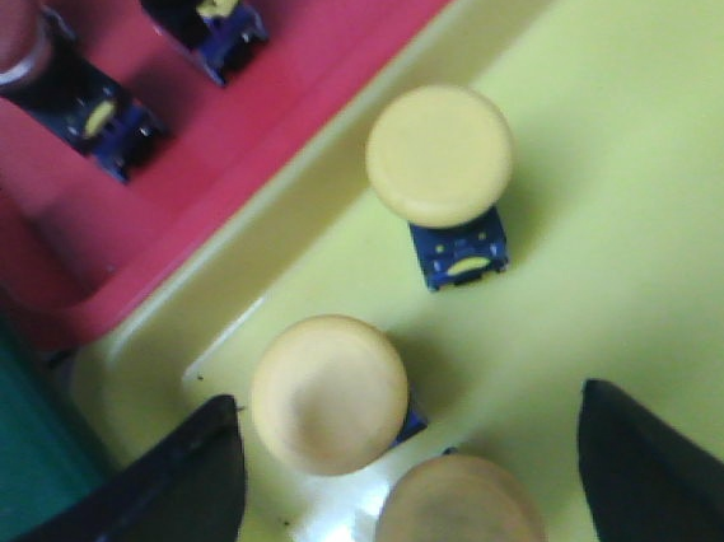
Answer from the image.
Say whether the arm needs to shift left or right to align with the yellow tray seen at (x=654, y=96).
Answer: right
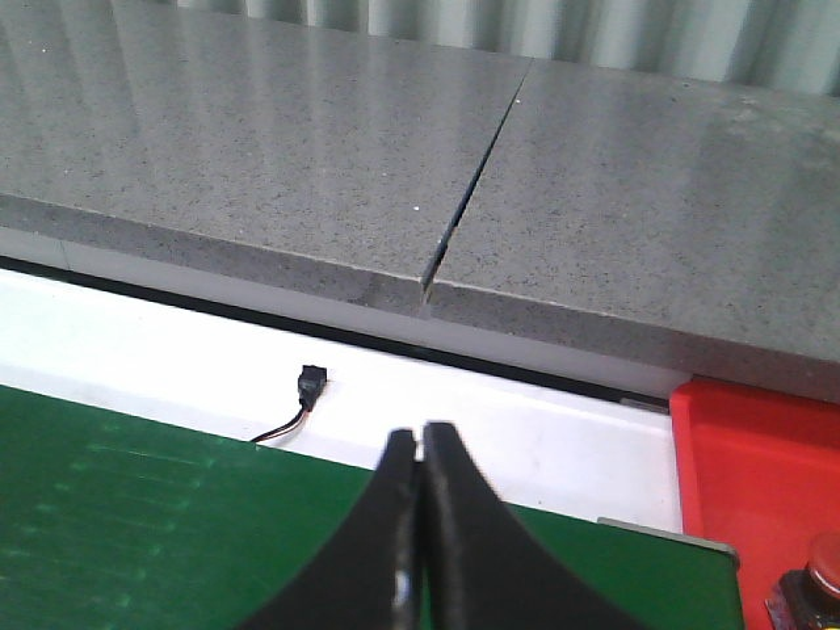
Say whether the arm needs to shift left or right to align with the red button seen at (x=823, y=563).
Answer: right
